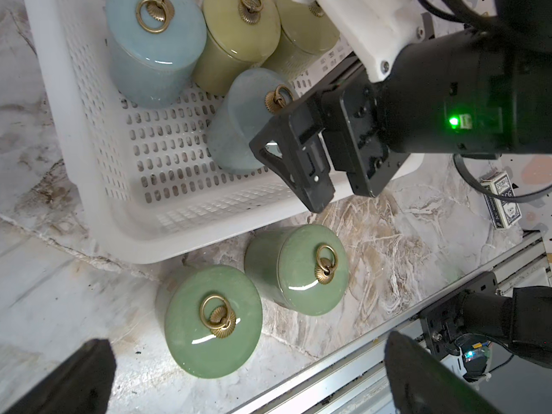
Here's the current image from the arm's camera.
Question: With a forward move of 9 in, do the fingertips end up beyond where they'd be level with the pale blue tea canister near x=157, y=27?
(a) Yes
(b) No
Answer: a

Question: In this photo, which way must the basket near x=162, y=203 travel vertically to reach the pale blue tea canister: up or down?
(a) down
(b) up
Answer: b

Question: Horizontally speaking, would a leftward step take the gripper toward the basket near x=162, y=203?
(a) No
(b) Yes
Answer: b

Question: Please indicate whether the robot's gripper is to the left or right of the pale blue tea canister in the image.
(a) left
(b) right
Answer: b

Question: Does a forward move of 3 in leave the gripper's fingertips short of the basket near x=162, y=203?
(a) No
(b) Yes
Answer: b

